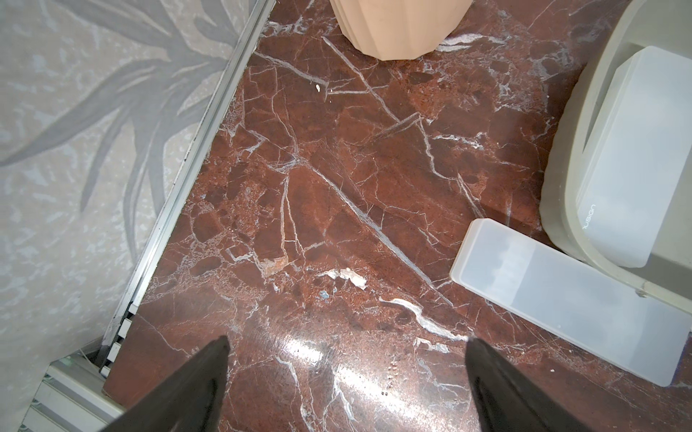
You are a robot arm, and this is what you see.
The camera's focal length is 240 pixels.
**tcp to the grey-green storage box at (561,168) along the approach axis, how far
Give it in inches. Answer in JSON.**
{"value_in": 5.8}

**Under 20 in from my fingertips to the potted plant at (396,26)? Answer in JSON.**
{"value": true}

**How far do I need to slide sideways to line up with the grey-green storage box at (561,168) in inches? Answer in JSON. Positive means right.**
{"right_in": 7.6}

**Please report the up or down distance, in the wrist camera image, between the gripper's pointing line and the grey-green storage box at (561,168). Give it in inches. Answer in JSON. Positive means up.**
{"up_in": 1.0}

